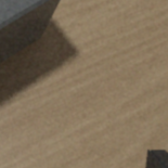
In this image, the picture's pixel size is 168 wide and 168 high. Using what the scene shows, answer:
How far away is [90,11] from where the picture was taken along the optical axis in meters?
0.218

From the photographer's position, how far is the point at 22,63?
196mm

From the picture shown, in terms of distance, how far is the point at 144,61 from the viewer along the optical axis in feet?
0.717

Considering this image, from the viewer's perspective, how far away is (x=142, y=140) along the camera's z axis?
8.04 inches
